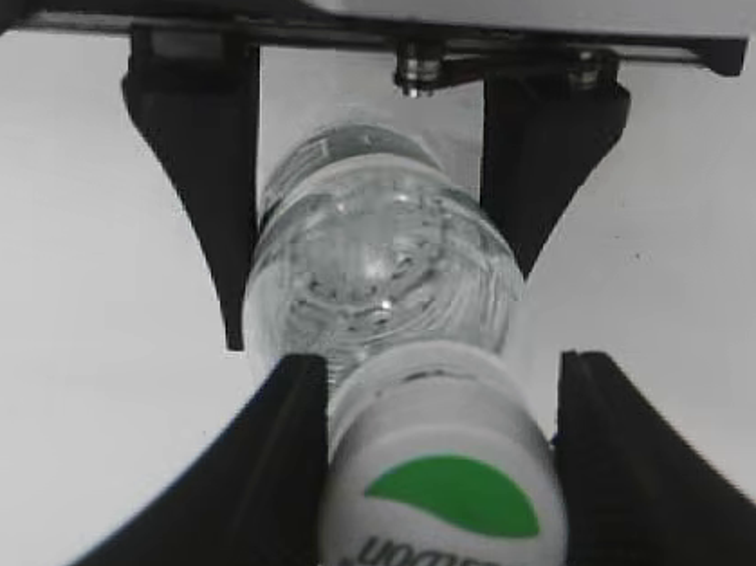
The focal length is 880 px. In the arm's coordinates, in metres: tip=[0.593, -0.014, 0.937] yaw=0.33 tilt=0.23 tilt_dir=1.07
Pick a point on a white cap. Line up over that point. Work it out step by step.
White cap: pixel (439, 527)
Where the gripper would land: (446, 425)
Error right in the picture ≈ -0.004 m
Error up in the picture ≈ -0.003 m
Picture right, in the arm's axes = (cos(yaw), sin(yaw)) = (cos(0.33), sin(0.33)) = (0.946, 0.324)
Picture up, in the arm's axes = (-sin(yaw), cos(yaw)) = (-0.324, 0.946)
Move = error right · picture right + error up · picture up = -0.004 · (0.946, 0.324) + (-0.003) · (-0.324, 0.946) = (-0.003, -0.004) m
New position = tip + move = (0.593, -0.014) + (-0.003, -0.004) = (0.590, -0.018) m
Distance to move = √((-0.003)² + (-0.004)²) = 0.005 m
Lined up already (within 0.02 m)? 0.005 < 0.02, so yes
